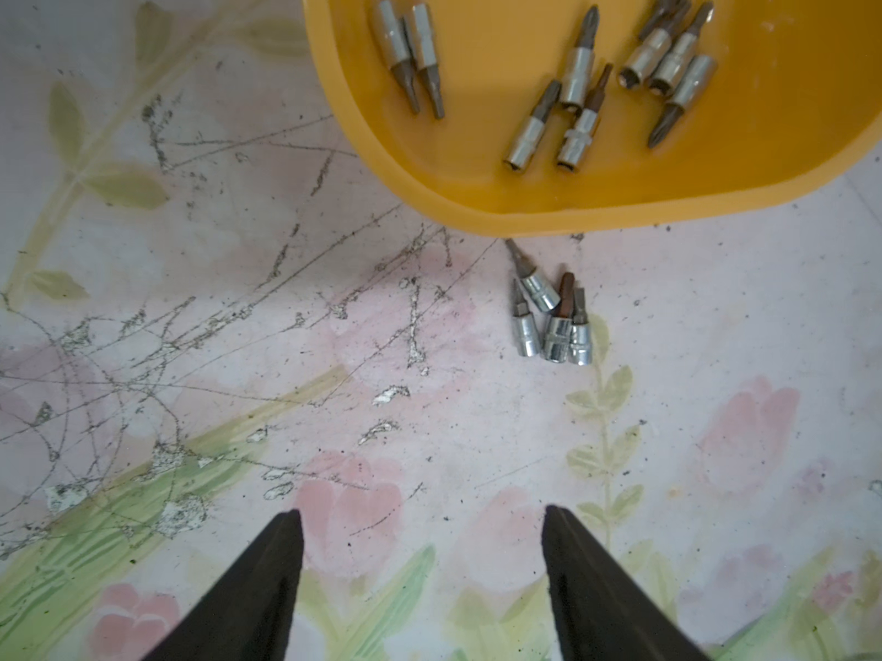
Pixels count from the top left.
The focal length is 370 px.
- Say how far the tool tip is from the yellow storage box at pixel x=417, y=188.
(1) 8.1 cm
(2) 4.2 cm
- (1) 8.1 cm
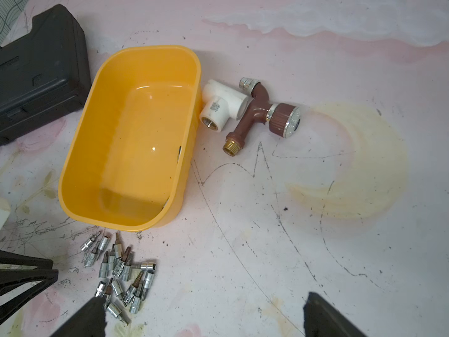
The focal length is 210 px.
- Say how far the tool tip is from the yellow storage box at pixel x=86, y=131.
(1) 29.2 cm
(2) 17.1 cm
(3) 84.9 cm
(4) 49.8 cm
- (1) 29.2 cm
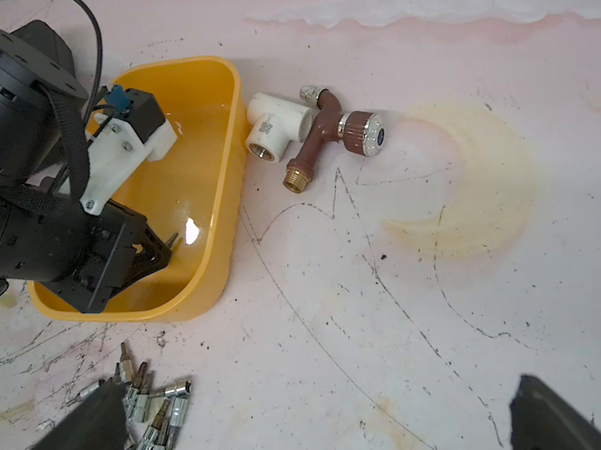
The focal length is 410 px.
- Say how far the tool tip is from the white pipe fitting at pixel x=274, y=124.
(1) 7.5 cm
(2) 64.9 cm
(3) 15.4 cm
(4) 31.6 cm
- (4) 31.6 cm
